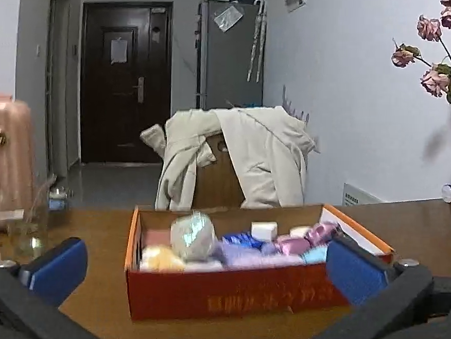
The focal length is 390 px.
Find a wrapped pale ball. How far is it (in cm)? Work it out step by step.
Location: (192, 237)
Endpoints: (170, 245), (215, 233)
Apparent size = √((215 − 170)² + (245 − 233)²) = 47 px
Actual size ≈ 5.9 cm
Depth = focal length × actual size ÷ apparent size = 390 × 5.9 ÷ 47 = 49.0 cm
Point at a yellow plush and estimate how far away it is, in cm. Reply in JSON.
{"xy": [157, 258], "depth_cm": 45.2}
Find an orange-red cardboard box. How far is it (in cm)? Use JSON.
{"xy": [236, 294], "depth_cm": 40.5}
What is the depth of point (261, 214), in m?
0.629
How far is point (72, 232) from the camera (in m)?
0.664
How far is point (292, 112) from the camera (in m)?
2.565
